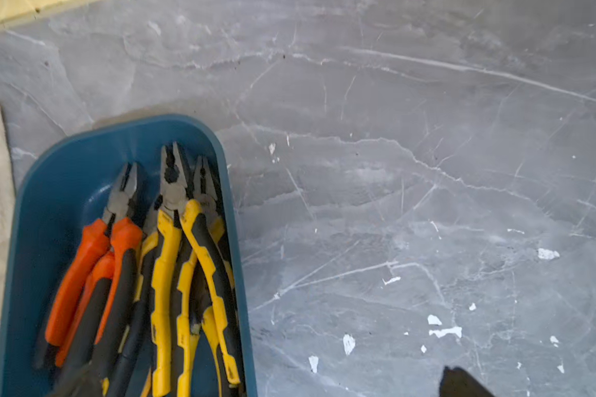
Input: If someone wants the gripper to touch the pliers located at <102, 270>, which way, left or right, should they move it in the camera's view? Return JSON.
Output: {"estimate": "left"}
Input: Is the gripper's left side, from the camera's view, the side facing the pliers located at <102, 270>? Return JSON.
Output: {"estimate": "yes"}
Input: If you push the teal storage box located at <61, 201> toward the centre of the photo, on which side of it are you, left or right? Return JSON.
Output: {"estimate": "left"}
Input: Left or right: which direction should I push the teal storage box located at <61, 201> to widen its gap from the photo's centre line? Return JSON.
Output: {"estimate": "left"}
